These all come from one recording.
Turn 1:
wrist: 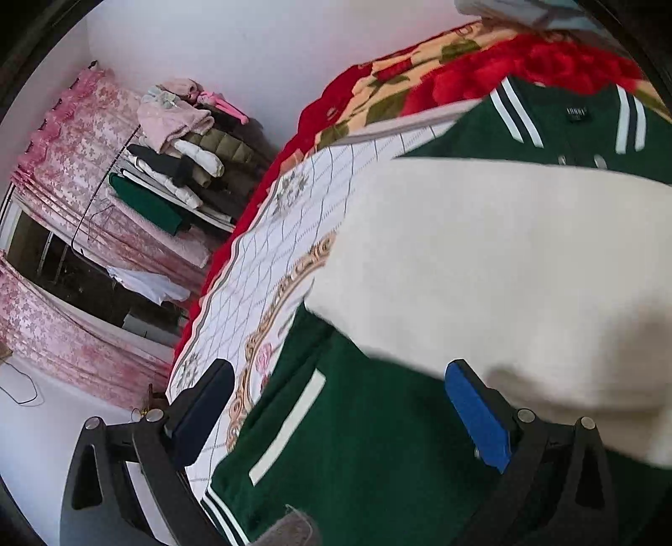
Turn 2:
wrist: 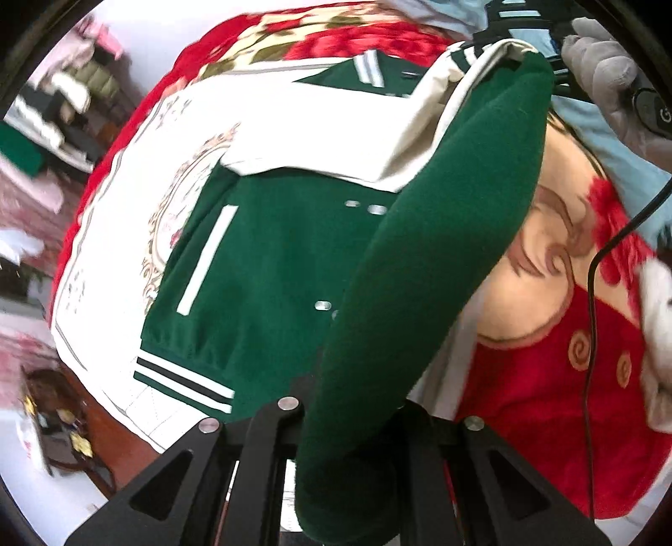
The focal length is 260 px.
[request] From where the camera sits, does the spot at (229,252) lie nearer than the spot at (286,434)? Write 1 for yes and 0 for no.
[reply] 0
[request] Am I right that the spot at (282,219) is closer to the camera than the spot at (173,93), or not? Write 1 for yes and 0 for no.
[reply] 1
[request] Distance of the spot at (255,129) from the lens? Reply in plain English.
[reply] The distance from the camera to the spot at (255,129) is 326 millimeters.
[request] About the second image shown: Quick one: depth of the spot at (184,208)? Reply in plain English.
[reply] The scene depth at the spot at (184,208) is 333 millimeters.
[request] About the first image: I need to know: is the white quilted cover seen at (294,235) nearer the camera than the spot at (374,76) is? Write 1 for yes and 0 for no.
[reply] 1
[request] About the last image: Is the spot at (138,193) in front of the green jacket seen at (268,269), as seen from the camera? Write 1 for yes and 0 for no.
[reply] 0
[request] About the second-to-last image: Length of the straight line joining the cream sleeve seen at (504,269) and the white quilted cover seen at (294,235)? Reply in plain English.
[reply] From the cream sleeve seen at (504,269) to the white quilted cover seen at (294,235) it is 340 millimeters.
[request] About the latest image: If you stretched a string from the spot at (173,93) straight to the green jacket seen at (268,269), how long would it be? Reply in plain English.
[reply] The estimated distance from the green jacket seen at (268,269) to the spot at (173,93) is 678 millimeters.
